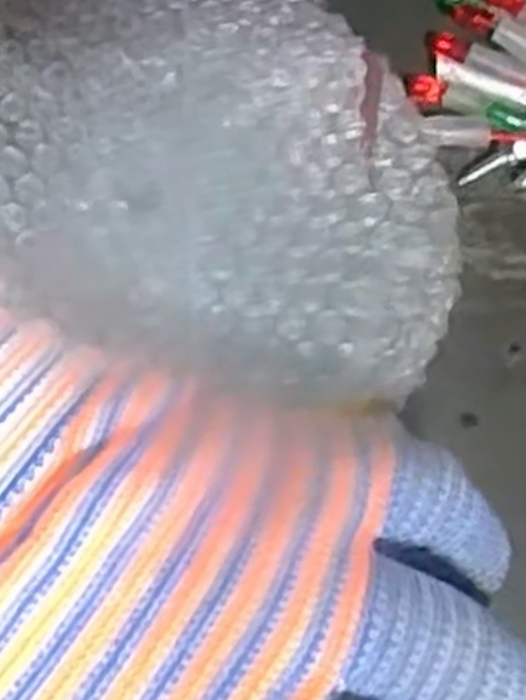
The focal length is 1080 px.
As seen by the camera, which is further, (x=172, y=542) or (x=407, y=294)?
(x=407, y=294)

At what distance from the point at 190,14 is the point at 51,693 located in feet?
0.472

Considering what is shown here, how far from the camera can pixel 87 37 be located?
0.227m

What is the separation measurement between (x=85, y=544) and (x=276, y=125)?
109mm

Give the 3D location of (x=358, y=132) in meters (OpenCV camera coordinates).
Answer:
(0.020, -0.046, 0.230)

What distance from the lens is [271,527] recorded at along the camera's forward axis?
162mm

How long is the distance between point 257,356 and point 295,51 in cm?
7.0

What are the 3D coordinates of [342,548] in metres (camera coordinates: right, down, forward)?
(0.011, 0.029, 0.166)

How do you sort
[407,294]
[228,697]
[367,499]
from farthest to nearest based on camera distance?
[407,294] > [367,499] > [228,697]

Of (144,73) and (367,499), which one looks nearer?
(367,499)

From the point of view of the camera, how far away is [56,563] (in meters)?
0.151

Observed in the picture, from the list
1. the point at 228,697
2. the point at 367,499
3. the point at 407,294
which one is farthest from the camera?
the point at 407,294

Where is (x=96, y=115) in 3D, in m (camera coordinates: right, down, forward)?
(-0.035, -0.050, 0.223)

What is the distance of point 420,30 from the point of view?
0.265 metres

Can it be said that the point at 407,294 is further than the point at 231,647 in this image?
Yes

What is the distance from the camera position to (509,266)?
250 mm

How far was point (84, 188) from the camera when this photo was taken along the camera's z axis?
0.719ft

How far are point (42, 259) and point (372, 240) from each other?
0.221 feet

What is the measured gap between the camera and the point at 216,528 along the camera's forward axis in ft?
0.522

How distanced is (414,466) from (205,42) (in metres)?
0.104

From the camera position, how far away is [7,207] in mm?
217

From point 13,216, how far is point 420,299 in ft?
0.276

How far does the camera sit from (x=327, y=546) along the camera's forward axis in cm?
16.4
